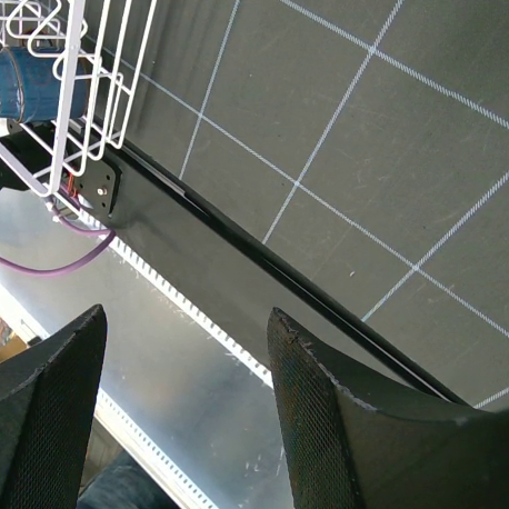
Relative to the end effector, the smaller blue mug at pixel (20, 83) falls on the left.
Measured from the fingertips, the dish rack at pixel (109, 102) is 28 cm away.
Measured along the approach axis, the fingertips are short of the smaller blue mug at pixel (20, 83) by 27 cm.
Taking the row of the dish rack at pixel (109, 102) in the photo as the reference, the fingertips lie below it.
